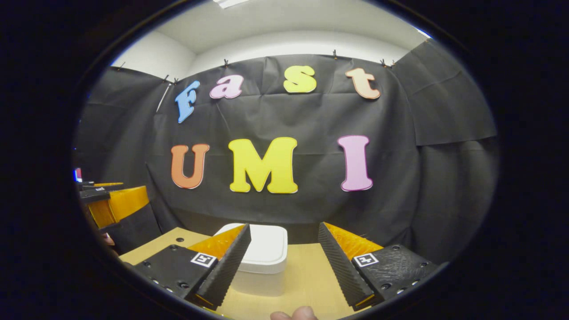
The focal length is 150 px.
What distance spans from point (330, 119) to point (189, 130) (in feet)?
2.781

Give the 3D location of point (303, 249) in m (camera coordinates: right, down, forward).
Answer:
(0.095, 0.497, 0.625)

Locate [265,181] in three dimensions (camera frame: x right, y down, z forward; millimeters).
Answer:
(-98, 87, 676)

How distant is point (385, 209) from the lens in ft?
1.975

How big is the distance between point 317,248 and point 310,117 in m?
0.781

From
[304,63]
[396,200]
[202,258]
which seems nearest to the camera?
[202,258]

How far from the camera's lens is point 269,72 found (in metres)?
0.717

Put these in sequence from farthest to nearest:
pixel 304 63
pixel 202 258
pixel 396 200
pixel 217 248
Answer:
pixel 304 63
pixel 396 200
pixel 217 248
pixel 202 258

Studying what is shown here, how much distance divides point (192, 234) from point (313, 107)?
3.645 ft

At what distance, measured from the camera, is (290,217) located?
0.655 m

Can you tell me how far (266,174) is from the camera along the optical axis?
67.7 centimetres

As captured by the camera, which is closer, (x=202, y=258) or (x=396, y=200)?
(x=202, y=258)

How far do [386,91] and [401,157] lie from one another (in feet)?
1.485

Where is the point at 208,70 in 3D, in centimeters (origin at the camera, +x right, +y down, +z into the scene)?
(-63.3, -88.5, 77.0)

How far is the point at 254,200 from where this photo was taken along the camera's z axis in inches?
26.57

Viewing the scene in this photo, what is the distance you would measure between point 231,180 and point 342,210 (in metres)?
0.579

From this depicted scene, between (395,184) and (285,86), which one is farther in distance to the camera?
(285,86)

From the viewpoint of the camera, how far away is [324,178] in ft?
2.137

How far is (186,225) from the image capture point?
2.255 feet

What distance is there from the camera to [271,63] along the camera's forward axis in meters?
0.723

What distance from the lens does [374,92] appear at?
601 mm

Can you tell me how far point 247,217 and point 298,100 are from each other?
74.7cm
